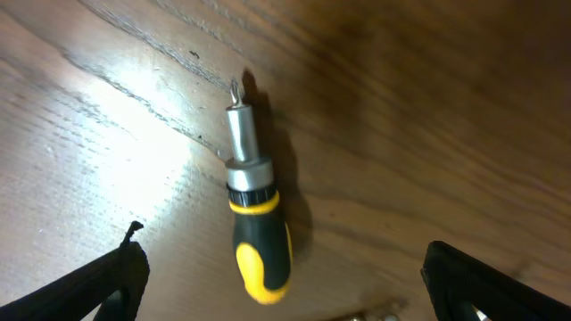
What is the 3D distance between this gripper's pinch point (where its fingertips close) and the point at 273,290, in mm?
66

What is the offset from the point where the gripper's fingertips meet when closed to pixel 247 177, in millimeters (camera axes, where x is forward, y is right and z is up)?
(37, -16, 26)

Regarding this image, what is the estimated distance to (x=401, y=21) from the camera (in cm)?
12.0

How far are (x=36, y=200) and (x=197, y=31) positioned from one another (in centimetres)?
13.9

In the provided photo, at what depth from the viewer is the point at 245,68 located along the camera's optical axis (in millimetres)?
130

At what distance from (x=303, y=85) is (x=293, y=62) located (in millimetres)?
11

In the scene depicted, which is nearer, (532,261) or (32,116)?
(32,116)

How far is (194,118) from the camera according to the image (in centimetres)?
14.1

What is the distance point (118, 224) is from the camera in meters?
0.17

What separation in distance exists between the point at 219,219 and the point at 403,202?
10.5cm

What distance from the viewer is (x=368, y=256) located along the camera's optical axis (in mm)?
178

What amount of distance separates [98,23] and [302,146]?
10.6 centimetres

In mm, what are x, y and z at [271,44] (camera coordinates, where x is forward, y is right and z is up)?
(125, -5, 50)

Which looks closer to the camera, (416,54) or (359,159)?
(416,54)

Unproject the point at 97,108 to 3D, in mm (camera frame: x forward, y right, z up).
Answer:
(140, -90, 25)

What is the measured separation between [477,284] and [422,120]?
0.09 m

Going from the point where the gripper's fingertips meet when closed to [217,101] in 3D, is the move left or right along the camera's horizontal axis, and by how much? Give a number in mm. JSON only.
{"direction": "left", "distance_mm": 31}

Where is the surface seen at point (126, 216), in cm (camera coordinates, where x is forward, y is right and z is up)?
(16.9, -9.2, -3.4)

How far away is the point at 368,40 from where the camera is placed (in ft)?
0.41

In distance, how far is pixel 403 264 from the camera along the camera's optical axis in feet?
0.59

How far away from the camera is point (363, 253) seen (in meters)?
0.18

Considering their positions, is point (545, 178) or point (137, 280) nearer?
point (137, 280)

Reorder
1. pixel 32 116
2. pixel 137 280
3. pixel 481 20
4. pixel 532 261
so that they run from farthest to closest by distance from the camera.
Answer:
pixel 532 261 → pixel 32 116 → pixel 481 20 → pixel 137 280

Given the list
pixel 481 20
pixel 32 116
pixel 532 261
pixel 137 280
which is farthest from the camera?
pixel 532 261

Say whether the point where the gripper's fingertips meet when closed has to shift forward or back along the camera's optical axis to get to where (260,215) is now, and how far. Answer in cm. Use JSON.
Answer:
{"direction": "forward", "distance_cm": 4.2}

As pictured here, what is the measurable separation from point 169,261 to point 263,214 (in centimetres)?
8.9

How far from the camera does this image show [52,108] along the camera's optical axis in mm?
141
